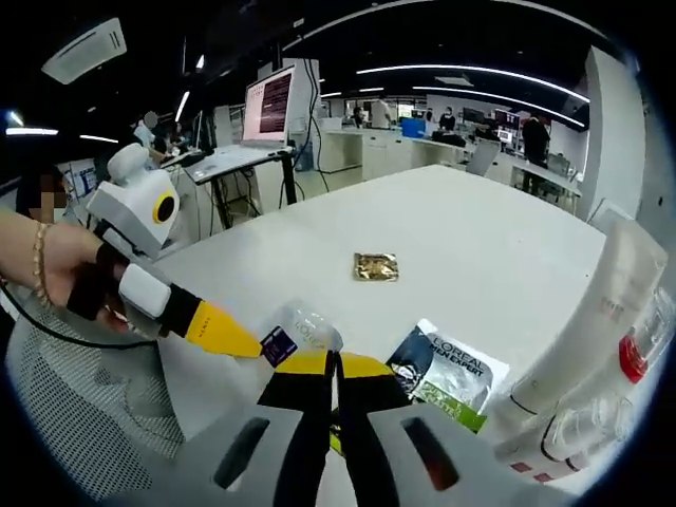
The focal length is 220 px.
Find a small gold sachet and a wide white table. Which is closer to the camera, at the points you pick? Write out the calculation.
Small gold sachet: pixel (375, 266), depth ≈ 32.1 cm
Wide white table: pixel (475, 232), depth ≈ 39.4 cm
Compare the depths: 32.1 < 39.4
Answer: small gold sachet
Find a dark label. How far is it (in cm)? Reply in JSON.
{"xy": [279, 346], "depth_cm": 13.5}
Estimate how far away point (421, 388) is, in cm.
16.1
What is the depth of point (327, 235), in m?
0.409
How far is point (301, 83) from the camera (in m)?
3.323
